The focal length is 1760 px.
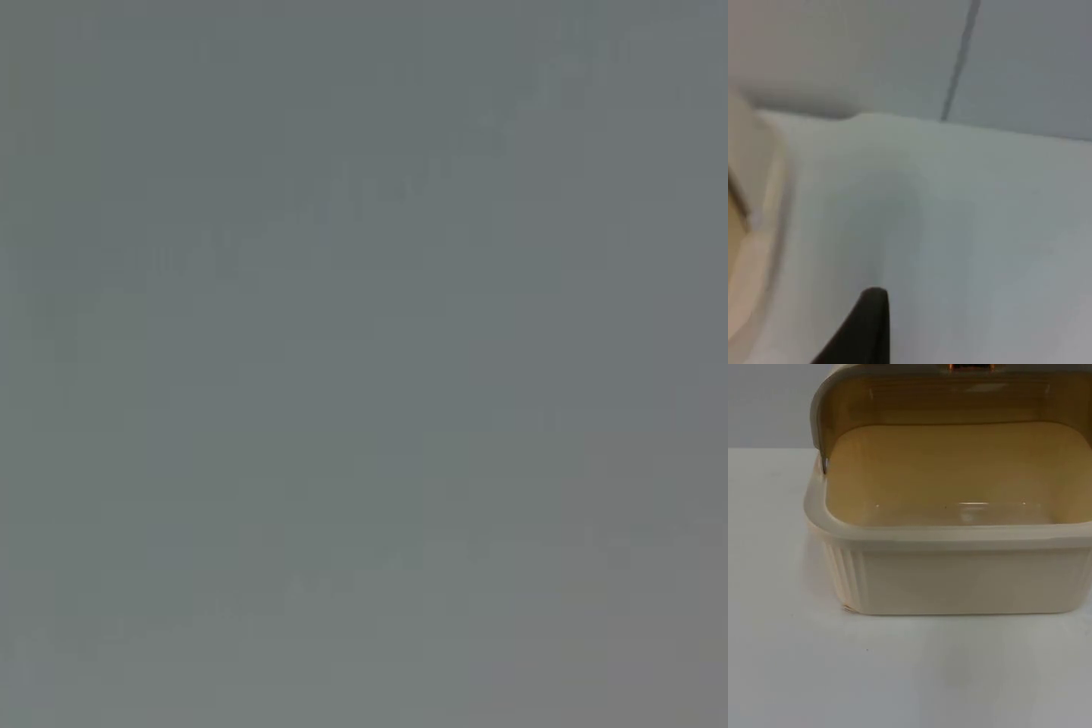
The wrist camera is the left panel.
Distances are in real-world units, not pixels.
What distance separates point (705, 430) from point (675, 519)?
3.9cm

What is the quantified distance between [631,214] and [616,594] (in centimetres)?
15.9

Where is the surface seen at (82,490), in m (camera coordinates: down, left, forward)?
(0.043, 0.096, 0.599)

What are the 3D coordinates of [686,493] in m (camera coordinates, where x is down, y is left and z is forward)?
(0.045, -0.110, 0.624)

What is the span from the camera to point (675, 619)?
66.0cm

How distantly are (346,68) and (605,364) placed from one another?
5.46 inches

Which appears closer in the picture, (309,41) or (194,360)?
(309,41)

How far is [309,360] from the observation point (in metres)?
0.576

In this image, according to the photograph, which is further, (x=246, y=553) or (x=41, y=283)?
(x=246, y=553)

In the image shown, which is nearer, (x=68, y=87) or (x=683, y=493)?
(x=68, y=87)

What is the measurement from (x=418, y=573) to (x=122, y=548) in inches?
4.22

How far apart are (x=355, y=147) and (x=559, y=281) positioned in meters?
0.082

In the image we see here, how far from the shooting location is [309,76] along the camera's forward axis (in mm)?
517

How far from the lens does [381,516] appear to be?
61.8 centimetres

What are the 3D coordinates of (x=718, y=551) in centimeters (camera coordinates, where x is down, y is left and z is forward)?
(6.7, -12.4, 64.1)

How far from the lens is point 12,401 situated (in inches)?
22.58

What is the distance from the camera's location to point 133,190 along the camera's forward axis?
20.99 inches

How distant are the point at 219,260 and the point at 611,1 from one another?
135mm

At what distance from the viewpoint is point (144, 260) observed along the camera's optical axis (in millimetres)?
547

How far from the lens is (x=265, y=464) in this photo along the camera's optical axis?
1.969 ft

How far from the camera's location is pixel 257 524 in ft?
2.018
